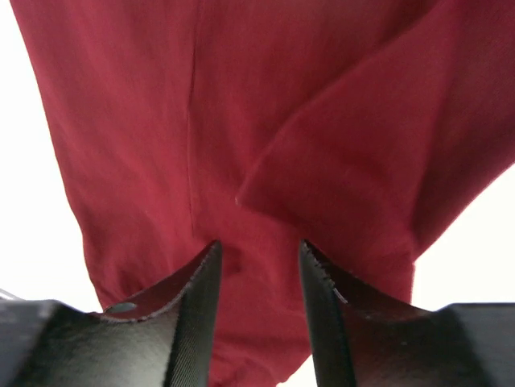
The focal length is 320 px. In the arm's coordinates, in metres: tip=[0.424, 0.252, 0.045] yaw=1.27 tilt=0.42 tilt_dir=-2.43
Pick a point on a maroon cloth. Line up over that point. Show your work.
Maroon cloth: pixel (258, 125)
Where the gripper would land: (271, 217)
Error right in the picture ≈ -0.008 m
Error up in the picture ≈ 0.047 m
Picture right, in the arm's axes = (cos(yaw), sin(yaw)) = (cos(1.27), sin(1.27)) = (0.296, 0.955)
Picture up, in the arm's axes = (-sin(yaw), cos(yaw)) = (-0.955, 0.296)
Move = error right × picture right + error up × picture up = -0.008 × (0.296, 0.955) + 0.047 × (-0.955, 0.296) = (-0.047, 0.006) m
Target = tip + move = (0.424, 0.252) + (-0.047, 0.006) = (0.377, 0.258) m
Distance to move = √((-0.047)² + 0.006²) = 0.047 m
Lined up to begin with (within 0.02 m)? 0.047 ≥ 0.02, so no
